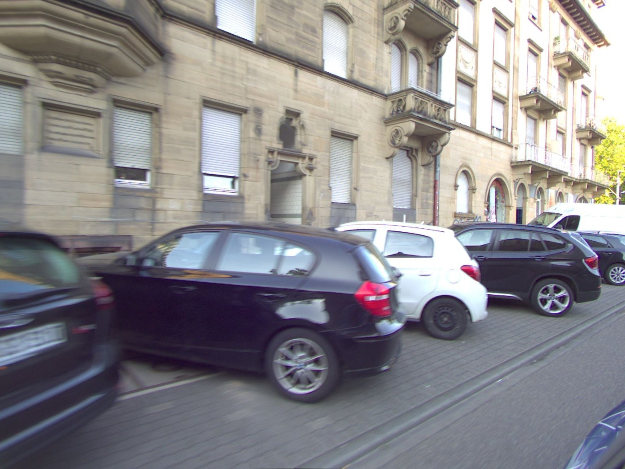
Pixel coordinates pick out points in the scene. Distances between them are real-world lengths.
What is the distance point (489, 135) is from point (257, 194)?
13.4 meters

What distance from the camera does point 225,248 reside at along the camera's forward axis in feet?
11.5

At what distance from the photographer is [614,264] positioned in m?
11.1

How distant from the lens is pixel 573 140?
27.0 m

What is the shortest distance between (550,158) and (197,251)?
902 inches

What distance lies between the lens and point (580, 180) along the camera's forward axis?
89.1 ft

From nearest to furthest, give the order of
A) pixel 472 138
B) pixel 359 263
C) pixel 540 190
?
pixel 359 263, pixel 472 138, pixel 540 190

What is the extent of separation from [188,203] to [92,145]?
2194 mm

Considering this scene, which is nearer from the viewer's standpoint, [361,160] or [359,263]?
[359,263]

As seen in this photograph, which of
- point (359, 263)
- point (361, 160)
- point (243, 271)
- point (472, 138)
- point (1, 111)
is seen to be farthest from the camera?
point (472, 138)

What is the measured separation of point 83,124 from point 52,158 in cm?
91

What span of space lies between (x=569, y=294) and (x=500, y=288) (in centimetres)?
111

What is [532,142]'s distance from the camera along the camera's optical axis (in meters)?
19.8

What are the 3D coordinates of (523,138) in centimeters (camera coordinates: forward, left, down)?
(2144, -1147, -505)

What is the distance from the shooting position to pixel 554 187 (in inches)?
969

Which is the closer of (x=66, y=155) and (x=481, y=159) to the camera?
(x=66, y=155)

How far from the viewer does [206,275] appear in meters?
3.47

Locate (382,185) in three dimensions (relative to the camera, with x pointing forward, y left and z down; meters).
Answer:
(13.36, -2.40, -1.62)

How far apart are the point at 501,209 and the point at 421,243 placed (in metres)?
17.6

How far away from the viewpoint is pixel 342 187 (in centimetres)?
1240

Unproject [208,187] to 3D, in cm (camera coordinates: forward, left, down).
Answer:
(939, 254, -111)

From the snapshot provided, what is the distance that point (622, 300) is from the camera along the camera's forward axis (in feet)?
28.2

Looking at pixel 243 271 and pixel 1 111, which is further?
pixel 1 111
